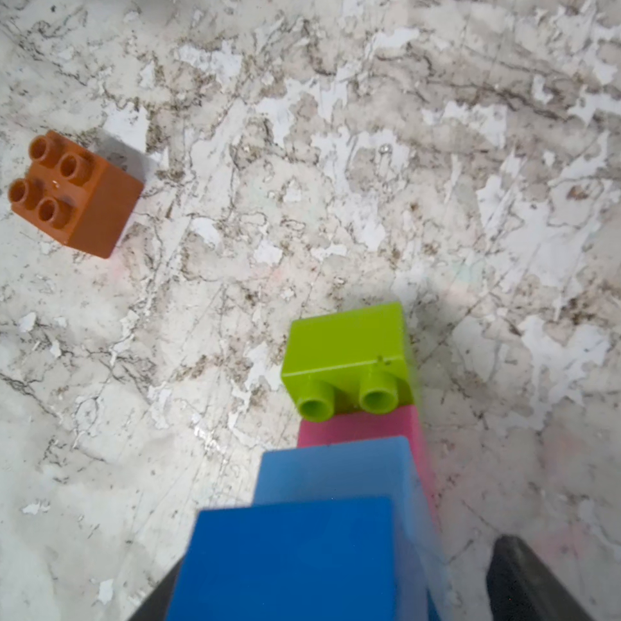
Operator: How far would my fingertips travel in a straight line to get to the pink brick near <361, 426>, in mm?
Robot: 30 mm
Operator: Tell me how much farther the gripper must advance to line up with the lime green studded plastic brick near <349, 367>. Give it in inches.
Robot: 1 in
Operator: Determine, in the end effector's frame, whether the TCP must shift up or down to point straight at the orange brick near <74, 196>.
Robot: up
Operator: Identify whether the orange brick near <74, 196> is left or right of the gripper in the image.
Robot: left
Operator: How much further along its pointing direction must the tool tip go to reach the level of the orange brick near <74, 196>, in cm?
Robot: 9 cm
